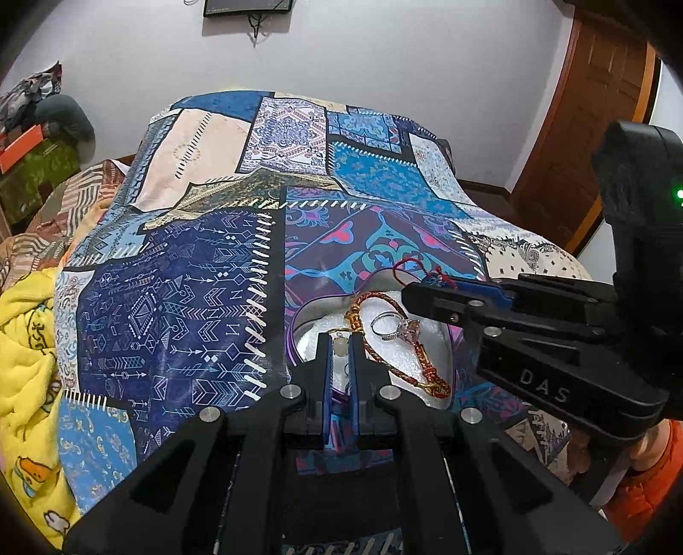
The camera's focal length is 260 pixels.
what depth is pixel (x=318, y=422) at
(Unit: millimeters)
Approx. 68 mm.
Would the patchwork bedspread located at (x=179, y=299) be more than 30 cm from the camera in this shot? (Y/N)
N.
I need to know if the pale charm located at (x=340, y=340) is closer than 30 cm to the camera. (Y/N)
Y.
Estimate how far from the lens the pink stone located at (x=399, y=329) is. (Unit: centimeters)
Approx. 15.4 cm.
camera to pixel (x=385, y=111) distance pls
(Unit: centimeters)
Approx. 125.7 cm.
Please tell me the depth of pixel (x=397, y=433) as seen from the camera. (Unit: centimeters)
Approx. 6.4 cm.
